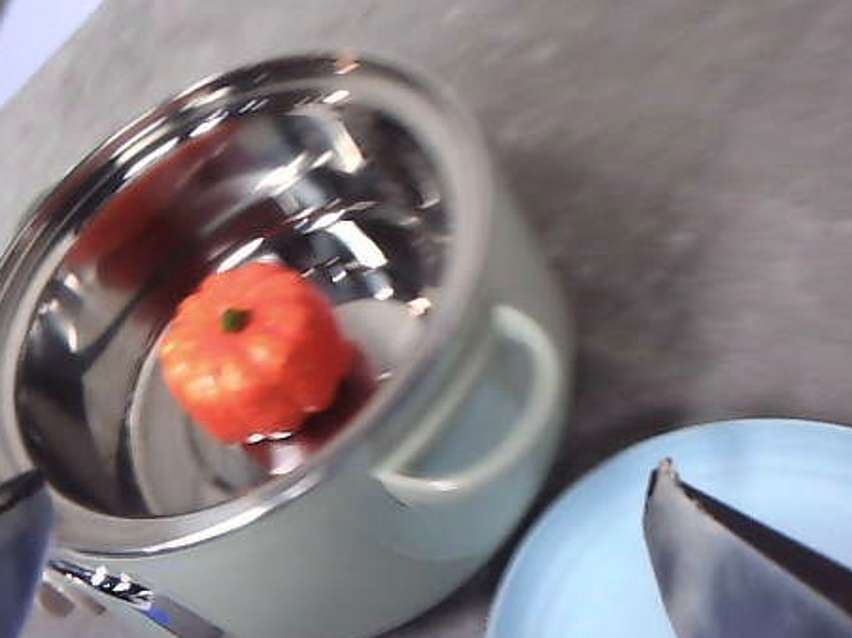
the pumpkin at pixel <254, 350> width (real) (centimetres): 7
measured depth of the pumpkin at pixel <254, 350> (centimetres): 34
